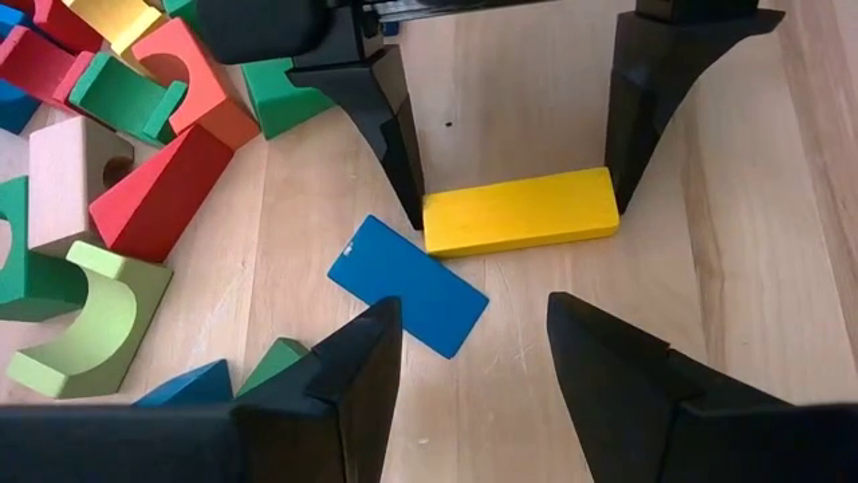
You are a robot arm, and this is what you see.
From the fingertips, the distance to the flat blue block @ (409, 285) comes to 7 cm.
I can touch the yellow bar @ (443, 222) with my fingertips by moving 1 cm to the left, 0 cm up and 7 cm forward.
